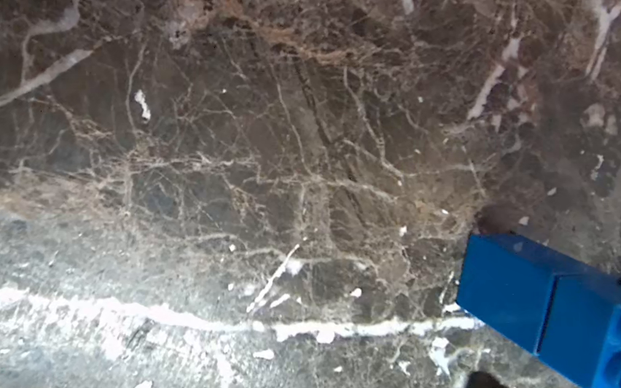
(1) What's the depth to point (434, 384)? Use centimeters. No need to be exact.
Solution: 26
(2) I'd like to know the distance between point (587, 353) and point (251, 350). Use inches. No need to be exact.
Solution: 5
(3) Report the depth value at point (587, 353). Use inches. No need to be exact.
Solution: 8
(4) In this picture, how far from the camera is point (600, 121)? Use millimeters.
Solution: 269
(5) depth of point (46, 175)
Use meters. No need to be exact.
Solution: 0.14
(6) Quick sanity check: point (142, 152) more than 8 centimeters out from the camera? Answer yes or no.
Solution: Yes
